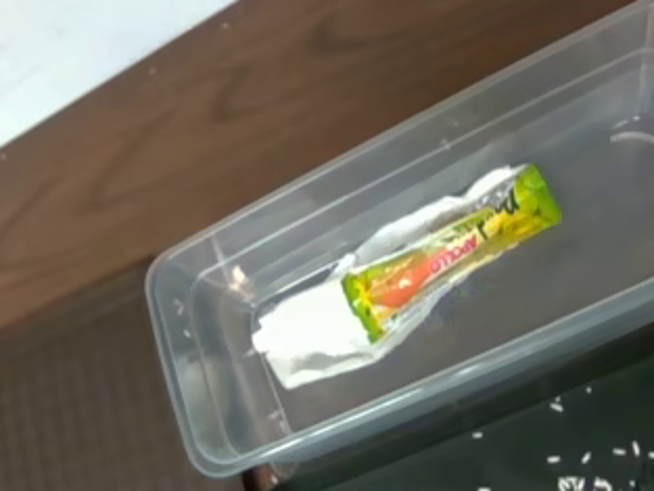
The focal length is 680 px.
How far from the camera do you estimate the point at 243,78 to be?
0.546 m

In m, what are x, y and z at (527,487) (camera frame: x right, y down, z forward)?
(0.112, 0.136, 0.382)

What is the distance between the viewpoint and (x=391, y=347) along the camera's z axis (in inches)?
16.70

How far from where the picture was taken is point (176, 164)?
1.782 feet

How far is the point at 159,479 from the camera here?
45.9 cm

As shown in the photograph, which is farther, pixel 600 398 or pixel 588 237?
pixel 588 237

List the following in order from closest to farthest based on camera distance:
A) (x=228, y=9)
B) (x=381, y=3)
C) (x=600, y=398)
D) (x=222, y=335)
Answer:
(x=600, y=398)
(x=222, y=335)
(x=381, y=3)
(x=228, y=9)

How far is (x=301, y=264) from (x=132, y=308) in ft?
0.487

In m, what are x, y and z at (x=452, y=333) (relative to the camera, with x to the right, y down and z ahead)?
(0.076, 0.054, 0.418)

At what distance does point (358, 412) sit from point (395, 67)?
0.865 feet

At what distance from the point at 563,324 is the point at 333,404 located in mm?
166

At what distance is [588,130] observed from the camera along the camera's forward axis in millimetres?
426

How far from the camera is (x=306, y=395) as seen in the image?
43.4 cm

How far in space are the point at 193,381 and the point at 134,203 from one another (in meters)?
0.219

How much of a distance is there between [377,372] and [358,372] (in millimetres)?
12

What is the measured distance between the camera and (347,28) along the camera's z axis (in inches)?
20.77

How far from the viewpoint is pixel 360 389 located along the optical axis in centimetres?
42.5

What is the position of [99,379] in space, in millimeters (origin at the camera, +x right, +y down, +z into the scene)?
(-173, 101, 501)

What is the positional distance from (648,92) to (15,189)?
505 mm

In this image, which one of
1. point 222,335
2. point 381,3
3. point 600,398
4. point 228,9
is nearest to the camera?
point 600,398

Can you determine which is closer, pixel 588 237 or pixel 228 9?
pixel 588 237

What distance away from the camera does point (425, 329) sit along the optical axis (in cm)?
42.4

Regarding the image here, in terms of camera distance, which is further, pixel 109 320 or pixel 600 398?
pixel 109 320
